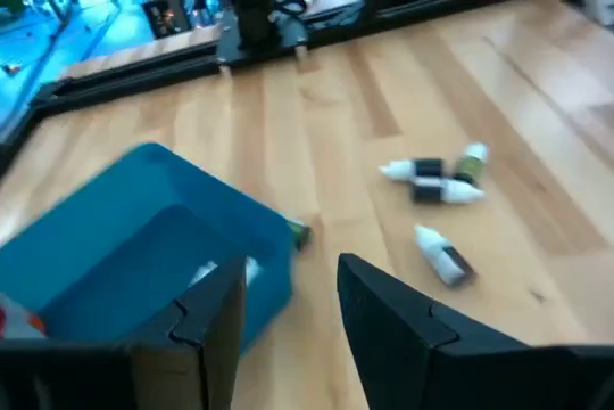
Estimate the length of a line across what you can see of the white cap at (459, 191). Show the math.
True span ≈ 2.8 cm
Opposite edges: (442, 191), (482, 191)
Apparent span = 482 - 442 = 40 px
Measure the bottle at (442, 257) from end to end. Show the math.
True span ≈ 4.9 cm
Opposite edges: (415, 226), (464, 281)
Apparent span = sqrt((464 - 415)^2 + (281 - 226)^2) = 74 px
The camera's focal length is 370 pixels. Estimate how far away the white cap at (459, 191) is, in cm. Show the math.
Depth = focal length * true span / apparent span = 370 * 2.8 / 40 = 25.9 cm
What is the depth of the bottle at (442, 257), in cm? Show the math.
Depth = focal length * true span / apparent span = 370 * 4.9 / 74 = 24.5 cm
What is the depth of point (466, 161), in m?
0.284
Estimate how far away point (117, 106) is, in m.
0.537
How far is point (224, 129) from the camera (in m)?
0.427
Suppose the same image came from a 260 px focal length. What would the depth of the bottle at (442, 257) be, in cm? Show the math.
Depth = focal length * true span / apparent span = 260 * 4.9 / 74 = 17.2 cm
